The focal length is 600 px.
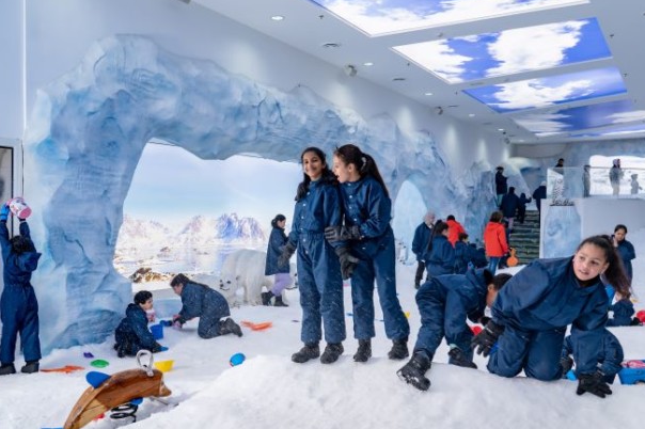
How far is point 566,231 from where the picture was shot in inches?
637

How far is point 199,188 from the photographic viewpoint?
1152cm

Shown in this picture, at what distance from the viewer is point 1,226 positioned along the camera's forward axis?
5105mm

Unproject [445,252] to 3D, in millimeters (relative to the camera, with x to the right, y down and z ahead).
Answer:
(1754, 545, 8692)

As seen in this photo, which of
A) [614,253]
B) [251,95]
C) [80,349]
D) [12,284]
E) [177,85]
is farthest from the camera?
[251,95]

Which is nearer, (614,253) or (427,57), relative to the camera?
(614,253)

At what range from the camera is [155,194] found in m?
10.7

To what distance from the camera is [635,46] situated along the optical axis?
10.1 m

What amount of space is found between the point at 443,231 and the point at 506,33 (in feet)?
10.9

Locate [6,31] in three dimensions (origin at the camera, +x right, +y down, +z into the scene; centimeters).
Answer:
(-305, -177, 571)

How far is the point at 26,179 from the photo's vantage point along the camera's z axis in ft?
19.2

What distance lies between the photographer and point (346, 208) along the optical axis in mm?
4124

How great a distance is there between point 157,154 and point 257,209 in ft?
8.74

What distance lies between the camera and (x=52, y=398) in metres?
4.37

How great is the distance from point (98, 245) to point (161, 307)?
186cm

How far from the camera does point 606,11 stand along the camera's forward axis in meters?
8.38

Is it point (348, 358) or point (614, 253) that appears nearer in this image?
point (614, 253)

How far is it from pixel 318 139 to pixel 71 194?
17.5 ft

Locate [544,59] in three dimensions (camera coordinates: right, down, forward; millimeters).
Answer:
(3907, -2742, 10971)

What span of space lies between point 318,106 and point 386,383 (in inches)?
295

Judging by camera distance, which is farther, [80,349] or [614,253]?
[80,349]

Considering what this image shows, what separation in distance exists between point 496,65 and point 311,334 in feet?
28.6

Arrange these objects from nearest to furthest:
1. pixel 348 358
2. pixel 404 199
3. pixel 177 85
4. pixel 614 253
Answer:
pixel 614 253 → pixel 348 358 → pixel 177 85 → pixel 404 199
